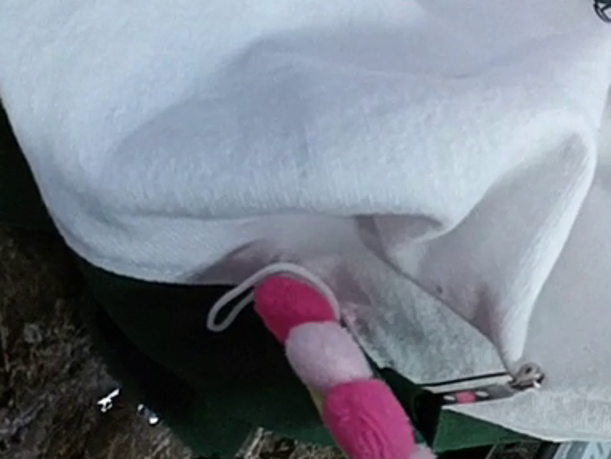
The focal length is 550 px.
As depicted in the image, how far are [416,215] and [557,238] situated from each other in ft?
0.081

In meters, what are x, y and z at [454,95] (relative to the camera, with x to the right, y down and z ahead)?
(0.022, -0.020, 0.079)

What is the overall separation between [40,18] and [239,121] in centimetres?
3.8

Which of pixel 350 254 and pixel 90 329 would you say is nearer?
pixel 350 254

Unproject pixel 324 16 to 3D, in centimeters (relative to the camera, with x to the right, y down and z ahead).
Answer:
(0.3, -3.9, 9.7)

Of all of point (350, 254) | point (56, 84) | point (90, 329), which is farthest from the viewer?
point (90, 329)

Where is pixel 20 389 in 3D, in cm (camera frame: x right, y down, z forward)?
(-6.7, 3.8, 11.4)

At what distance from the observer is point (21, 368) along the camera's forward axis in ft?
0.377

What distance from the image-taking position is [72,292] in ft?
0.404

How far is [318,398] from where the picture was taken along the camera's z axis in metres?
0.085

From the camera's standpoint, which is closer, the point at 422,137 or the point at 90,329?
the point at 422,137

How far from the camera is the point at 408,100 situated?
79 mm

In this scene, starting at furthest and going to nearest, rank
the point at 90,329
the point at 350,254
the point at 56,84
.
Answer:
the point at 90,329
the point at 350,254
the point at 56,84

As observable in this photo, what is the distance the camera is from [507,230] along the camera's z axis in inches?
3.39

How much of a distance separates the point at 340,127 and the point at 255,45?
0.079ft

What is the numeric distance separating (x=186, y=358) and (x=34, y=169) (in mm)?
53

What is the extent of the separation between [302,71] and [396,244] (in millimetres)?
33

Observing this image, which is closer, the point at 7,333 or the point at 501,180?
the point at 501,180

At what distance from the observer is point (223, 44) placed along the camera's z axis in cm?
8.7

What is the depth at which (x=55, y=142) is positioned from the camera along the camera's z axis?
0.076 metres

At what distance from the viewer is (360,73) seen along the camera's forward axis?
0.277 feet

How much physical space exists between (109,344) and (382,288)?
7.0cm

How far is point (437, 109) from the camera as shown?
7.8cm
